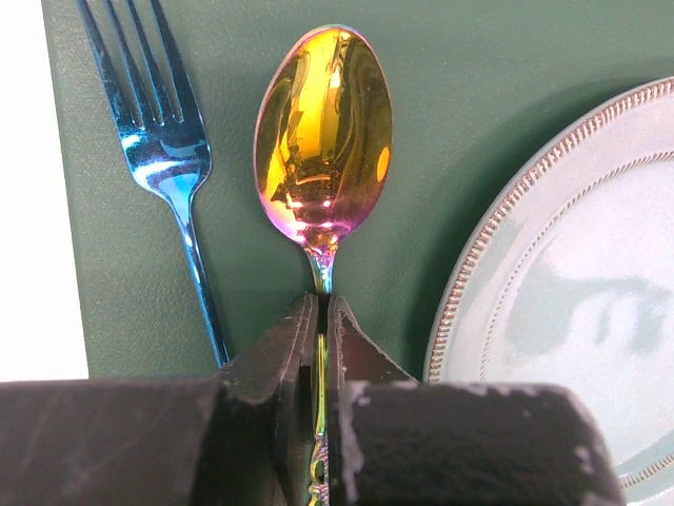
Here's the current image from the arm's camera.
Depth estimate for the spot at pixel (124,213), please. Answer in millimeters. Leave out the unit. 126
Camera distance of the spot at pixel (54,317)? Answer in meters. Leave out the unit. 0.13
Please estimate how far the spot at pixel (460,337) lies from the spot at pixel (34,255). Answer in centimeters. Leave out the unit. 14
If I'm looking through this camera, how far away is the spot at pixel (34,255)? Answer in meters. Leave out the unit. 0.12
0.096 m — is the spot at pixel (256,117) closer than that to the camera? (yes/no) No.
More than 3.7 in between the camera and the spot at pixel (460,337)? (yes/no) Yes.
